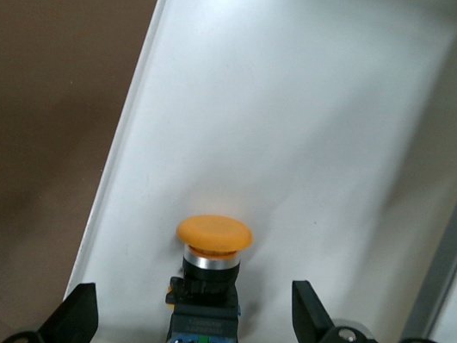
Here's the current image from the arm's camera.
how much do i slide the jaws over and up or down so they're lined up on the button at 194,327 left 0.1 centimeters, then down 2.3 centimeters
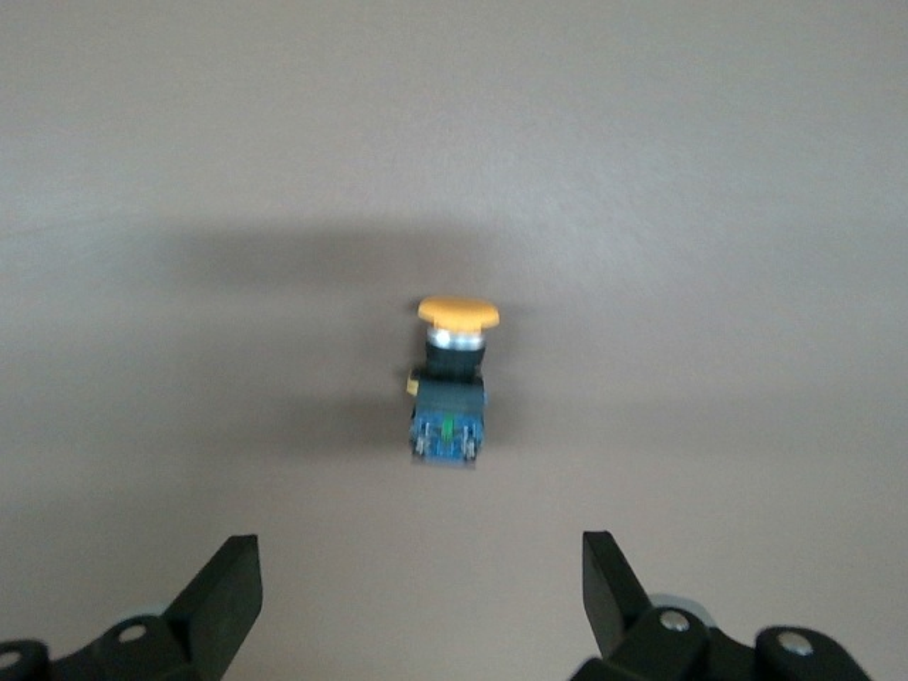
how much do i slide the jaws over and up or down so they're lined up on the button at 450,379 right 0.8 centimeters, then up 2.9 centimeters
